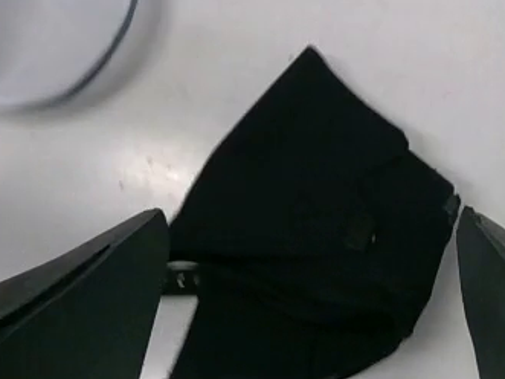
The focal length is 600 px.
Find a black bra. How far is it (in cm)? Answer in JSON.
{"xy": [312, 233], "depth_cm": 32.8}
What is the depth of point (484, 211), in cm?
37.1
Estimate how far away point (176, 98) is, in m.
0.41
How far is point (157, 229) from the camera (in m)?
0.14
